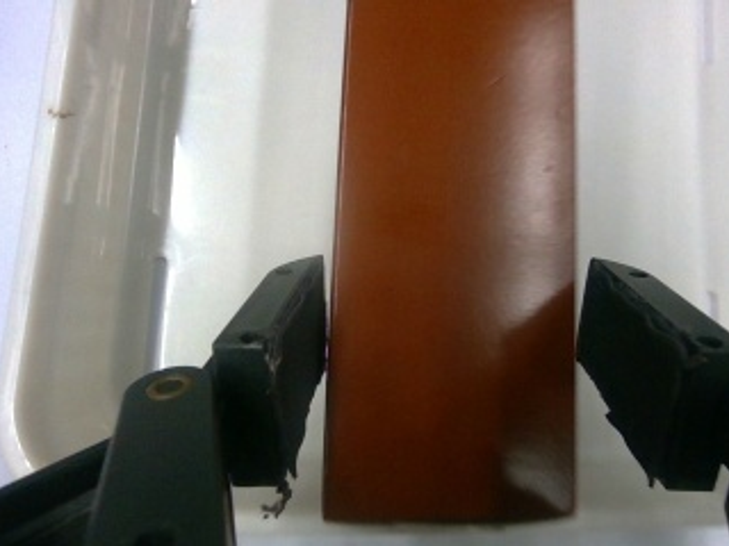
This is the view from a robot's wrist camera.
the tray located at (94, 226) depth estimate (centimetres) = 13
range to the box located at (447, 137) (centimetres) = 8
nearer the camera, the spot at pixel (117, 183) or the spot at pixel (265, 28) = spot at pixel (117, 183)
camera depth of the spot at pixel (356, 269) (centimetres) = 9
